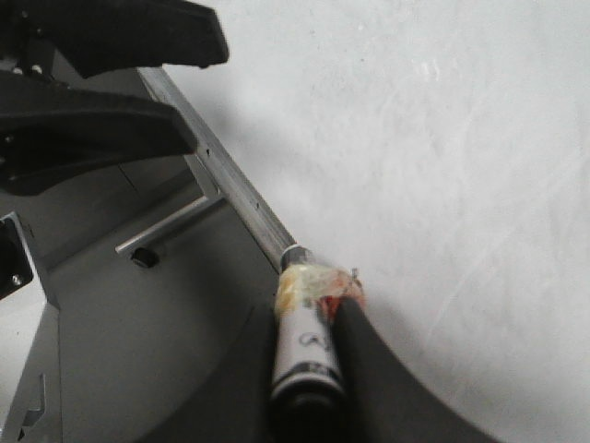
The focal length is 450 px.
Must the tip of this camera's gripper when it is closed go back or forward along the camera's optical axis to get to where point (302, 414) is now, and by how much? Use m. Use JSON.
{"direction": "back", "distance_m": 0.040}

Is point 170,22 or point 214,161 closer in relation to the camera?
point 170,22

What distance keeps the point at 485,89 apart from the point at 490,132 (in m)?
0.018

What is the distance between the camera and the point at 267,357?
0.085 m

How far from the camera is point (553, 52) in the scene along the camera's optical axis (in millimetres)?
169

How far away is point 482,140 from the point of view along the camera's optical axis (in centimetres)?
18.7

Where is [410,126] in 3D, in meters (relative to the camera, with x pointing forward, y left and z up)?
(0.210, -0.052, 0.039)

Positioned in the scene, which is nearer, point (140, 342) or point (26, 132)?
point (26, 132)

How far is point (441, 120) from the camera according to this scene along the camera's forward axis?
0.655 ft

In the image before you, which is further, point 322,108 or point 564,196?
point 322,108

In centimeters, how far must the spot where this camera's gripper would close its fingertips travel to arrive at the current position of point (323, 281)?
1.5

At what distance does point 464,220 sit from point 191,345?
1135mm

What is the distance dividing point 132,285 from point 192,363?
12.29 inches

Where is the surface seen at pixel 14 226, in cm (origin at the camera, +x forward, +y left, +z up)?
(41.7, 26.0, -1.3)

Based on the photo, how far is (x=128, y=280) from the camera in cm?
134.1

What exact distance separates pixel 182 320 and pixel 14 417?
2.975 ft

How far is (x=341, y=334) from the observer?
9.3 centimetres

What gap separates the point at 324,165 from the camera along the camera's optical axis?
24.6 centimetres

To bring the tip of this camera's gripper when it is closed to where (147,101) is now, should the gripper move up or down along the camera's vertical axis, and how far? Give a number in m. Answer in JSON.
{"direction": "up", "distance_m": 0.066}

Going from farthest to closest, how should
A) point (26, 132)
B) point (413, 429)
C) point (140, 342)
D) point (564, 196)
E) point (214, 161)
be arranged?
point (140, 342) → point (214, 161) → point (564, 196) → point (26, 132) → point (413, 429)

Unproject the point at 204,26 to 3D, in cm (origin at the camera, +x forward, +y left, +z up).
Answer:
(14.6, 3.0, 6.0)

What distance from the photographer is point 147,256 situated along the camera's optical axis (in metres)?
1.364

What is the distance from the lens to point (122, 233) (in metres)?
1.394

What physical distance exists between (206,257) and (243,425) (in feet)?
4.319

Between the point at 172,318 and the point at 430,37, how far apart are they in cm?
119.2

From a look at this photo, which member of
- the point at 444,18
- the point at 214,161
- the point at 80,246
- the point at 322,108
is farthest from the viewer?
the point at 80,246

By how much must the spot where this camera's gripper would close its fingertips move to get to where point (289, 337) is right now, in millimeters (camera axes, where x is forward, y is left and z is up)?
(-26, 2, 6)
